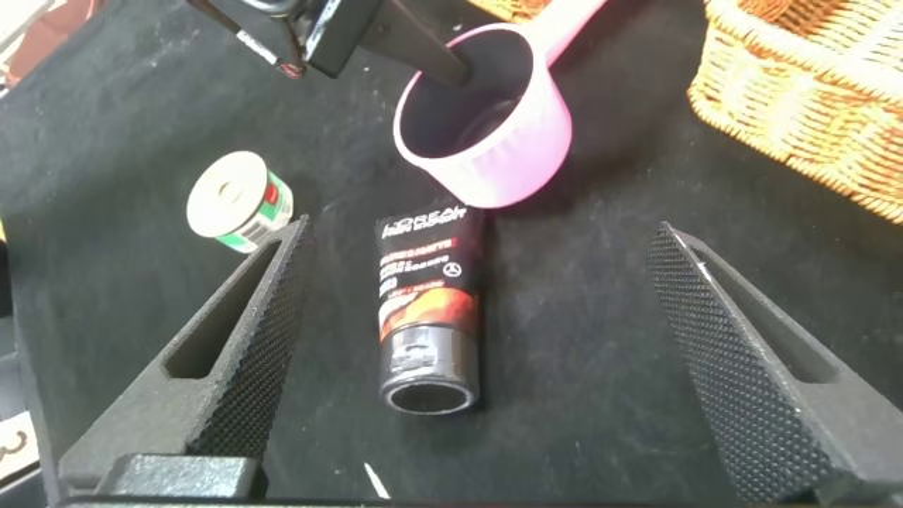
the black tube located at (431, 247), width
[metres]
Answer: Close to 0.050 m.
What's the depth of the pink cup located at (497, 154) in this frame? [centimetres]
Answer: 22.1 cm from the camera.
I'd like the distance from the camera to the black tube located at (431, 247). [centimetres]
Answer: 25.7 cm or so.
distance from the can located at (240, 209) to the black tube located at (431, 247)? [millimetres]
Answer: 141 mm
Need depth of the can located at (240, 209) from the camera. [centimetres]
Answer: Looks like 30.6 cm.
